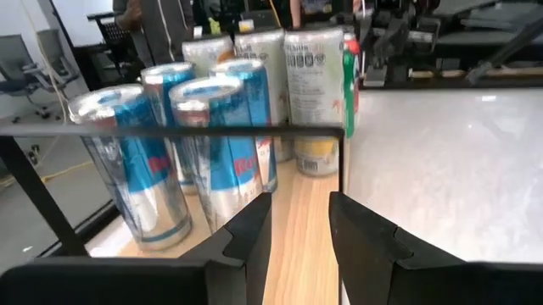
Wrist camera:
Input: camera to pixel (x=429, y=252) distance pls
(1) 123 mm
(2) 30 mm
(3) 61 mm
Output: 3
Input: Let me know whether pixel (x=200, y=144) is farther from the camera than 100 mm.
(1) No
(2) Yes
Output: 2
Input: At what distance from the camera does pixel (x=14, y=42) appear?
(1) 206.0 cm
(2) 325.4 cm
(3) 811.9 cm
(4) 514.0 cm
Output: 2
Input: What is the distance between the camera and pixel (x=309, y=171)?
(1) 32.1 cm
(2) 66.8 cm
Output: 1
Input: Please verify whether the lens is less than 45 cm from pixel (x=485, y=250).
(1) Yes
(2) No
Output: 1
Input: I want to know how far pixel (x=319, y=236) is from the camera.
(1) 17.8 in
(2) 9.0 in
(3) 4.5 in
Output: 2
